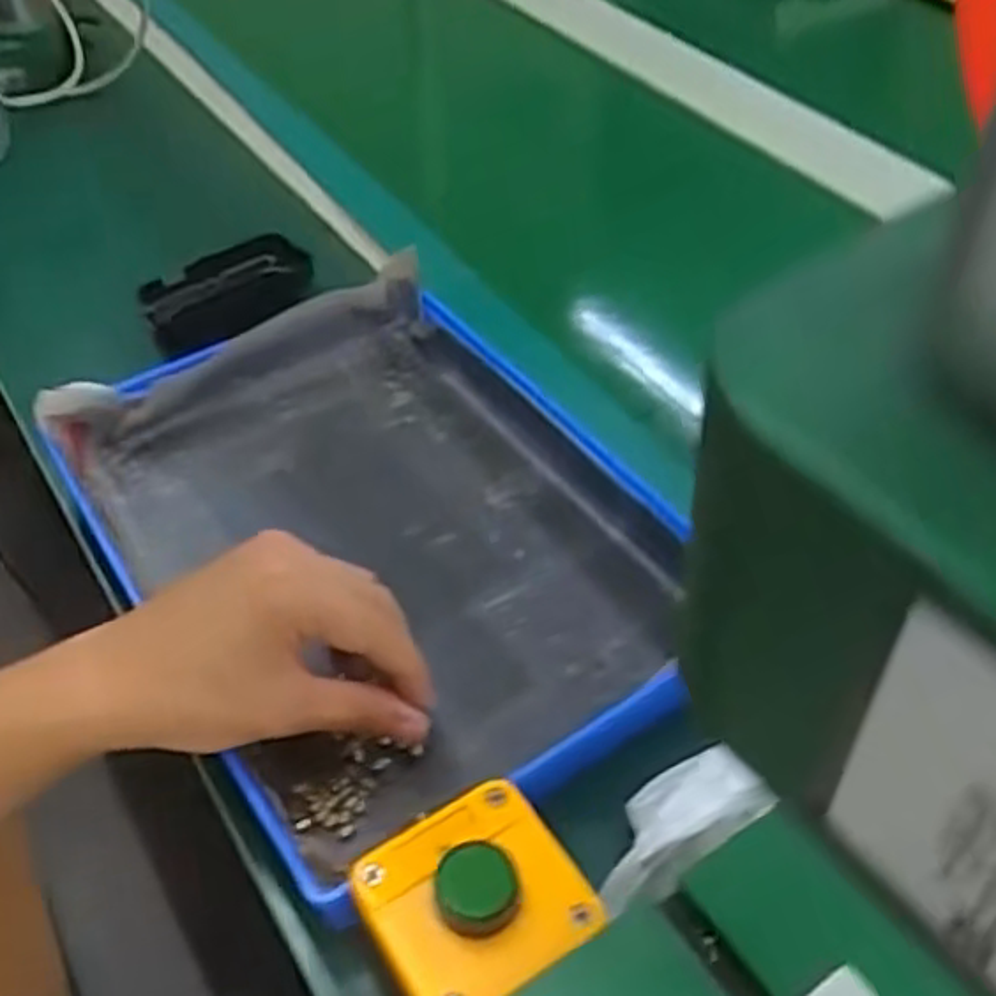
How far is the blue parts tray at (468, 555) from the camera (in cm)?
51.1
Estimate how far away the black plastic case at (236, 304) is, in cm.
67.3
